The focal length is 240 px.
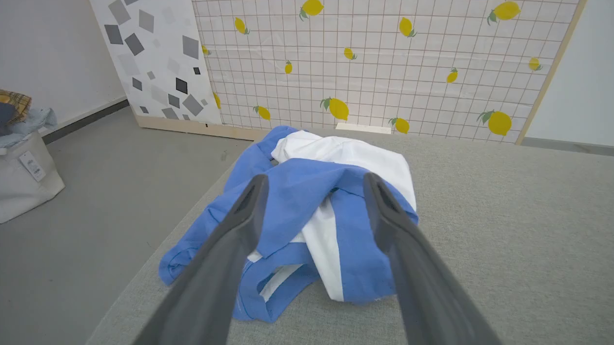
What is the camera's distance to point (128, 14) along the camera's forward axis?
0.96 metres

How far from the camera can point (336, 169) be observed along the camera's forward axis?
22.8cm

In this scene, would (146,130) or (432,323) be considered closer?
(432,323)

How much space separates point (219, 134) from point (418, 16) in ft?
3.30

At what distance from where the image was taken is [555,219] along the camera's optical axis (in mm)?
269

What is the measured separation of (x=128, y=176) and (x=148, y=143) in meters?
0.30

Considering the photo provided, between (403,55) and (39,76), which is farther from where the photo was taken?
(39,76)

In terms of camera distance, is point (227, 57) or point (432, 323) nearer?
point (432, 323)

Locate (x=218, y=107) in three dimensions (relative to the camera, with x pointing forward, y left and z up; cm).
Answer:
(114.0, 42.3, 31.1)

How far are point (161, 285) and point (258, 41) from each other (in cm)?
91.4

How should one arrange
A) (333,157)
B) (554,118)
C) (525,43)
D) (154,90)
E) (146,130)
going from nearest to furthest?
(333,157) < (525,43) < (554,118) < (154,90) < (146,130)

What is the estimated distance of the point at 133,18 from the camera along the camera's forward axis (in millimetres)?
968

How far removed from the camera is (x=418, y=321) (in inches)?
2.71

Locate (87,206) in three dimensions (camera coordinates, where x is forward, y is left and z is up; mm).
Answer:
(902, 850, -132)

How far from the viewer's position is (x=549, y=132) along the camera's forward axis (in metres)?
0.99

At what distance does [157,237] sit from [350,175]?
30.60 inches

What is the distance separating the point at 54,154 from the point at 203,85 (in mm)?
966

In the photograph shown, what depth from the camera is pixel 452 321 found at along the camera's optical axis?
6.1 cm

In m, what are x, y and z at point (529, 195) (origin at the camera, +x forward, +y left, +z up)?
(0.303, -0.288, -0.030)

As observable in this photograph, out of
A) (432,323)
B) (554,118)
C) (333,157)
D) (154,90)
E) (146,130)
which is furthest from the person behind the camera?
(146,130)

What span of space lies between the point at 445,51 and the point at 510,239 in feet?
2.43

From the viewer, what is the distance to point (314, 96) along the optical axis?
38.61 inches

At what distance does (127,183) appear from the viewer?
1.01m
